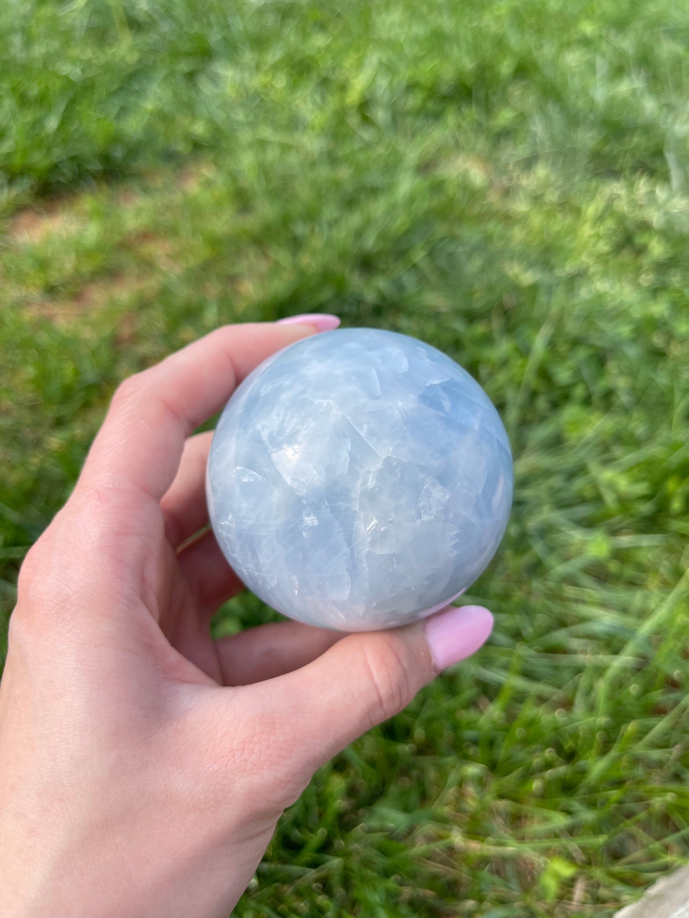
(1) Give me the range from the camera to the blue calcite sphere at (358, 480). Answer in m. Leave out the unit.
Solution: 0.203
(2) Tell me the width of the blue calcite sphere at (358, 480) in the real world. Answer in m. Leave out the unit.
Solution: 0.068
